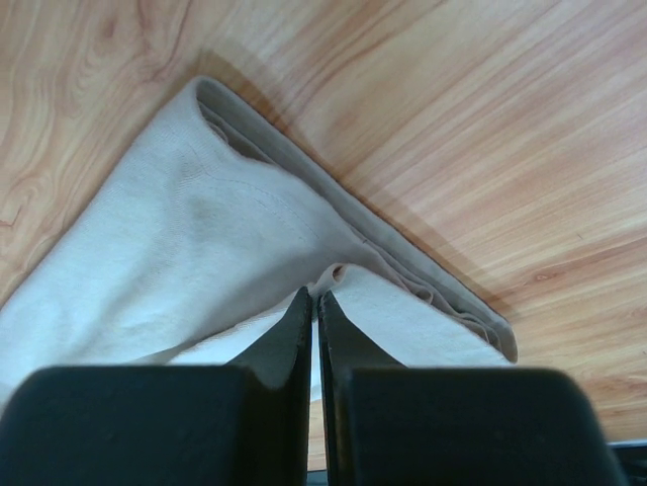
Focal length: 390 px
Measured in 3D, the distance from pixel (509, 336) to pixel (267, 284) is 12 centimeters.
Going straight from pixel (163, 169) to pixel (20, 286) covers 15 centimeters.
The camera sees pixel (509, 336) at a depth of 19 centimeters.
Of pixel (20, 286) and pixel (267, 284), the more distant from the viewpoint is pixel (20, 286).
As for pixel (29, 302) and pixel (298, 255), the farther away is pixel (29, 302).
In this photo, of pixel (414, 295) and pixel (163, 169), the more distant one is pixel (414, 295).
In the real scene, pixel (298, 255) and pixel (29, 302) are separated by 18 centimeters, point to point.
